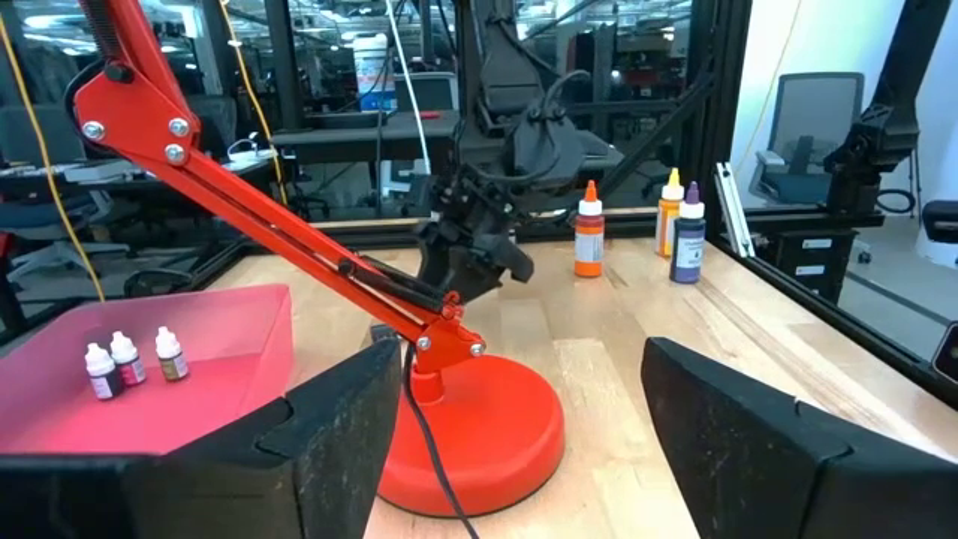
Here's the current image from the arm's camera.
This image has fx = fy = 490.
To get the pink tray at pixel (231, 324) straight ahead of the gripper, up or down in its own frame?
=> In the tool frame, the vertical direction toward the pink tray at pixel (231, 324) is down.
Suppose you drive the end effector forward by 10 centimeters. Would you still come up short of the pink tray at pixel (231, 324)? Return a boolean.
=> True
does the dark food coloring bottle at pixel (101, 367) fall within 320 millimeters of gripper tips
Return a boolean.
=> False
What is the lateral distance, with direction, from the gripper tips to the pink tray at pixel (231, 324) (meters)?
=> 0.253 meters left to line up with the pink tray at pixel (231, 324).
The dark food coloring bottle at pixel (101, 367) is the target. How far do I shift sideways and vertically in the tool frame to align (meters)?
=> Aligning the claw with the dark food coloring bottle at pixel (101, 367) in the gripper's own frame takes 0.329 meters left and 0.154 meters down.
